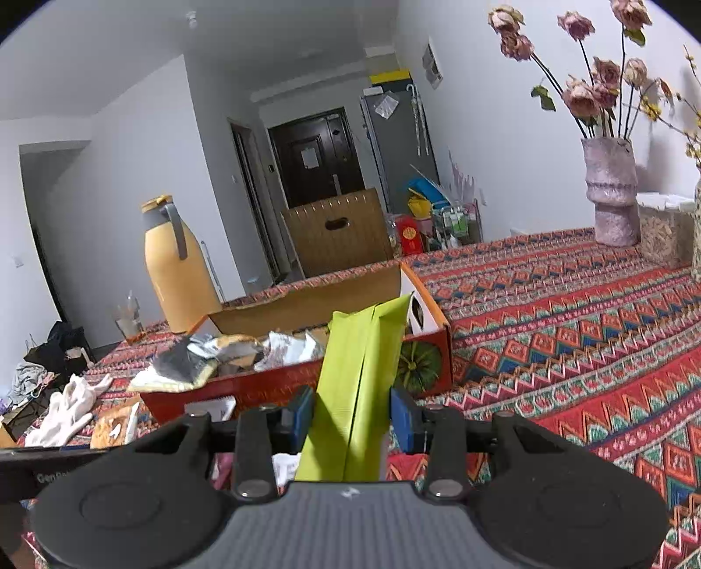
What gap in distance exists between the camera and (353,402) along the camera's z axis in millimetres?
126

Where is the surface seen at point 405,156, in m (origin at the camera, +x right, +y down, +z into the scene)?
(0.513, -1.505, 2.803)

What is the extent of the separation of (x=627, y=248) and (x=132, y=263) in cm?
372.6

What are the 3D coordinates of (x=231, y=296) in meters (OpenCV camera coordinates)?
(-1.141, -0.183, 2.953)

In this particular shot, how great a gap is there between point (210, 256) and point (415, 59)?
2583 mm

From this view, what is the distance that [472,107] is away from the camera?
144.9 cm

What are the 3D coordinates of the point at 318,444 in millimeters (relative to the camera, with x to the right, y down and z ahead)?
(-13, 50, 121)

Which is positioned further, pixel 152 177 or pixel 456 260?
pixel 152 177

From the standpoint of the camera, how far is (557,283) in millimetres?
440

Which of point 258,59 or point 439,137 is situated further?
point 258,59

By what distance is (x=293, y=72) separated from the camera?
344.7cm

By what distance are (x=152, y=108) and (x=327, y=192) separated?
114.93 inches

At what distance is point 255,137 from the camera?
3.730 metres

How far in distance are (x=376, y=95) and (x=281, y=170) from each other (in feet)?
7.768

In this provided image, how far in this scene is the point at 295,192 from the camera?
184.27 inches

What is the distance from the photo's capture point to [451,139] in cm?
208.0

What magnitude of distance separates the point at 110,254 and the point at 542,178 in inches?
149.10

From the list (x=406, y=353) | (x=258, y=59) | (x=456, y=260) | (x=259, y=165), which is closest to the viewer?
(x=406, y=353)

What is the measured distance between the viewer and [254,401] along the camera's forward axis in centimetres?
29.1

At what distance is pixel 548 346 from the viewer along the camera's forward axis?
1.023 feet

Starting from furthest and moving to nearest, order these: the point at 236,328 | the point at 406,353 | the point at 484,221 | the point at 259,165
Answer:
the point at 259,165, the point at 484,221, the point at 236,328, the point at 406,353

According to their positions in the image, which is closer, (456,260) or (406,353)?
(406,353)

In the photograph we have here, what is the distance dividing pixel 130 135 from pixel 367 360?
3542 millimetres
